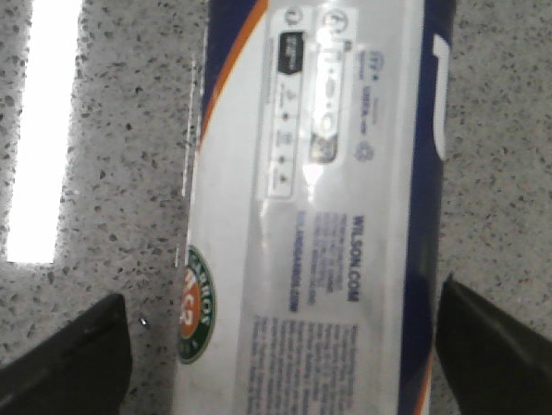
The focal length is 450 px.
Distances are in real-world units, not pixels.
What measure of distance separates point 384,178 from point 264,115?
2.6cm

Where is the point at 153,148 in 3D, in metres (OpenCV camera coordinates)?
(-0.041, -0.019, 0.150)

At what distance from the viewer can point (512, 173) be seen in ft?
0.615

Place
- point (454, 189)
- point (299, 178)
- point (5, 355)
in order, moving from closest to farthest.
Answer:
point (299, 178) → point (5, 355) → point (454, 189)

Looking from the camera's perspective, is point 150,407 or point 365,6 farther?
point 150,407

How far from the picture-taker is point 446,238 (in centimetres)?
18.0

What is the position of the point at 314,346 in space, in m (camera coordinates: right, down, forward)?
(0.007, 0.026, 0.086)

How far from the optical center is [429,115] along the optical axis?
92mm

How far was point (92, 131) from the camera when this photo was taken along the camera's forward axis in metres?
0.145

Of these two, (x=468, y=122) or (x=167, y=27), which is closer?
(x=167, y=27)

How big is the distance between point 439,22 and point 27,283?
13.5 centimetres

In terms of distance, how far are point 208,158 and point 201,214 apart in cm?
1.2

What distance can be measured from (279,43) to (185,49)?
0.252ft

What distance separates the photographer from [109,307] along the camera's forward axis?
106mm

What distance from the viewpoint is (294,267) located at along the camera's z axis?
86mm

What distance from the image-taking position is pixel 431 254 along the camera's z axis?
95 millimetres

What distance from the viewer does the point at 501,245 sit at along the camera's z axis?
18.7 centimetres

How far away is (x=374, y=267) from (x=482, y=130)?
0.123m

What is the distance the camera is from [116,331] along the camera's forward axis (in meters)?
0.106

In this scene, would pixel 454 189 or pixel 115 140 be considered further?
pixel 454 189

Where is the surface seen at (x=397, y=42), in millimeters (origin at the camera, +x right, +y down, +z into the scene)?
(24, -32, 88)

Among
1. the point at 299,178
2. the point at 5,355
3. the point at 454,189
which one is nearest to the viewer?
the point at 299,178

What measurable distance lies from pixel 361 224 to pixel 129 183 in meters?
0.090
